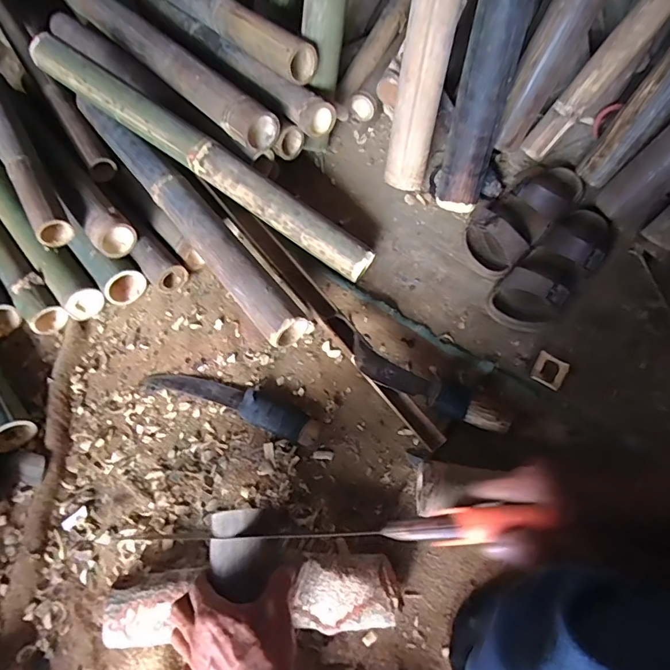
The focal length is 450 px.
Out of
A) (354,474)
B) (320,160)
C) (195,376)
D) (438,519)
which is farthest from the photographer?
(320,160)

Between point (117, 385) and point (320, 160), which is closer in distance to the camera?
point (117, 385)

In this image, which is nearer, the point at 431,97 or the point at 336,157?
the point at 431,97

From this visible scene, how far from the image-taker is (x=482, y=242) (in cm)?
74.1

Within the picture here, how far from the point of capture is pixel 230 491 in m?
0.62

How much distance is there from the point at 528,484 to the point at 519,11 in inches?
22.46

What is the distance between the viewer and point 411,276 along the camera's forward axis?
74.9 centimetres

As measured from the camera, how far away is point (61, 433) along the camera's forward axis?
655mm

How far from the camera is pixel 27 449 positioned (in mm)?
658

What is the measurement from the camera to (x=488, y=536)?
369mm

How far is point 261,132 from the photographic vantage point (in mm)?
747

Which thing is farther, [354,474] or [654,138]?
[654,138]

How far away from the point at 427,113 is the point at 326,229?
10.02 inches

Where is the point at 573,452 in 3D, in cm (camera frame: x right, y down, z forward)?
(32.4, 16.0, 61.2)

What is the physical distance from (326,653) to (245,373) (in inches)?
14.87

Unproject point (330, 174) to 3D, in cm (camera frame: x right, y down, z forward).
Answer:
(-0.9, -30.5, 85.7)

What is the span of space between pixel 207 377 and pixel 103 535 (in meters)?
0.25

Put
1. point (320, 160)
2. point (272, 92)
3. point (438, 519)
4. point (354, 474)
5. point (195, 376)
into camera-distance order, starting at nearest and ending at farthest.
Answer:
point (438, 519)
point (354, 474)
point (195, 376)
point (272, 92)
point (320, 160)

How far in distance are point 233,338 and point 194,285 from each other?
0.414ft

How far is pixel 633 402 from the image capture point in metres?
0.64

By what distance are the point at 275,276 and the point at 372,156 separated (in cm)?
36.6

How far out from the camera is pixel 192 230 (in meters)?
0.68

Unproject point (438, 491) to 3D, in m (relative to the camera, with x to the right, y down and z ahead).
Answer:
(0.125, 0.187, 0.541)
